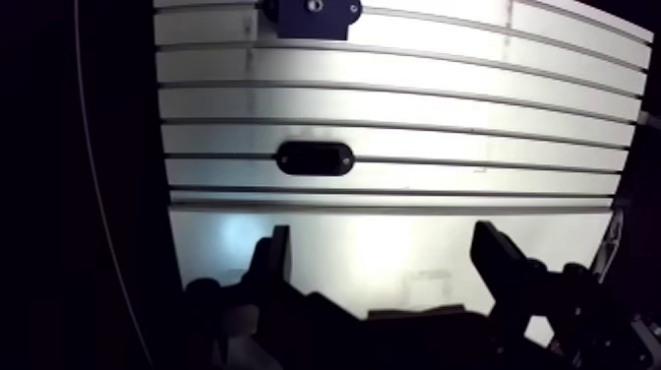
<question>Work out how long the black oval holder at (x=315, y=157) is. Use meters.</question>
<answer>0.11 meters</answer>
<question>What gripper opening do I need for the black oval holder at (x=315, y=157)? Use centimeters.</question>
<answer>5 centimeters</answer>
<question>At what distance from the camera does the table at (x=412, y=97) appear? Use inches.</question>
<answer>19 inches</answer>
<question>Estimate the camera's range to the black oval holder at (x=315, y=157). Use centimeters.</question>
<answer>50 centimeters</answer>
